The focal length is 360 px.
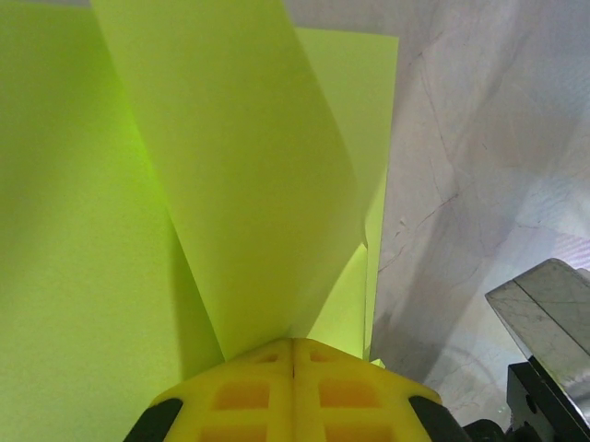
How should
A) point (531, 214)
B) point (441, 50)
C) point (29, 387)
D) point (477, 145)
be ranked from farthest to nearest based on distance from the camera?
point (531, 214)
point (477, 145)
point (441, 50)
point (29, 387)

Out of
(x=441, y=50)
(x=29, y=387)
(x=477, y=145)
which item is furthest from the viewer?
(x=477, y=145)

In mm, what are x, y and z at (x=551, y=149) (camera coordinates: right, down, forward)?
(143, -40, 195)

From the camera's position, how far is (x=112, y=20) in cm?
4.8

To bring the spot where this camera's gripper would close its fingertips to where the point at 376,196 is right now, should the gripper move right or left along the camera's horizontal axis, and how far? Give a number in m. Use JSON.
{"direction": "right", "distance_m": 0.023}

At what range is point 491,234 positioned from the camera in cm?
16.9

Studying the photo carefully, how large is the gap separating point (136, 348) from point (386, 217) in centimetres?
7.4

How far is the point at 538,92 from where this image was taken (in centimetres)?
15.9

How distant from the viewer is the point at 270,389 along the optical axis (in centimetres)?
6.8

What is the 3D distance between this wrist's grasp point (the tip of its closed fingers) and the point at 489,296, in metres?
0.063

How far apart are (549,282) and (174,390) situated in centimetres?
10.0

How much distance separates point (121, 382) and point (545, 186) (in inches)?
9.16

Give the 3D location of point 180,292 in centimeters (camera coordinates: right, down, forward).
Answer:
(-2.1, 1.3, 6.8)

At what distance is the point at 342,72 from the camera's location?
7.9 cm

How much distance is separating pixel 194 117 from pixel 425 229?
0.306 ft

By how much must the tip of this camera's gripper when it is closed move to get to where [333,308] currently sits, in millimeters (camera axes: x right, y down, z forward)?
(11, -12, 6)

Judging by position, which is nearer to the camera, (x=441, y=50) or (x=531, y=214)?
(x=441, y=50)

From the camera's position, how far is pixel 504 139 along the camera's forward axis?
0.148m

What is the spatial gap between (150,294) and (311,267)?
1.46 inches

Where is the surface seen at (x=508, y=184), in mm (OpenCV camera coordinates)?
(101, -17, 166)

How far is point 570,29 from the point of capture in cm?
16.2

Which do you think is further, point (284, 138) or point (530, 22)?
point (530, 22)

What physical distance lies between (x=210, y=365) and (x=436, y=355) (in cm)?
12.7

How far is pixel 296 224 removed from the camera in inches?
3.10

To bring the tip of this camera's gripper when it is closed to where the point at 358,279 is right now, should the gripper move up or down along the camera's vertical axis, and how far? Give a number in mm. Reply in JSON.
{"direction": "up", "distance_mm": 19}

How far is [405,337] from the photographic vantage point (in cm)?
13.9

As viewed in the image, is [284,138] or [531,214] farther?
[531,214]
